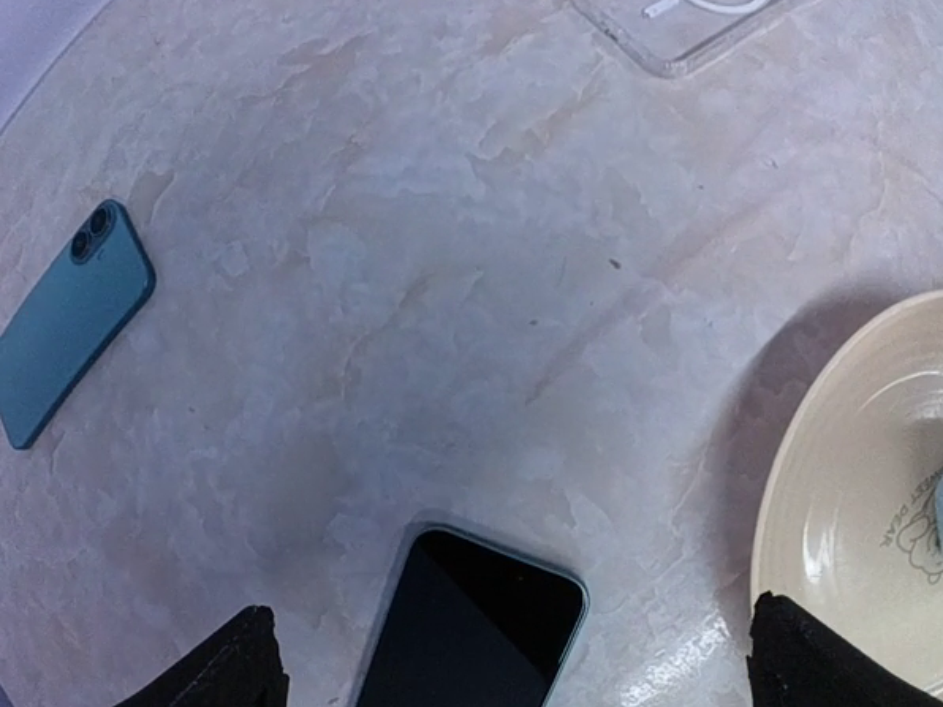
right of the claw: the yellow plate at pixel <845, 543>? Reply YES or NO.
Answer: YES.
Is the phone at pixel <483, 622> on the gripper's right or left side?
Answer: Should be left.
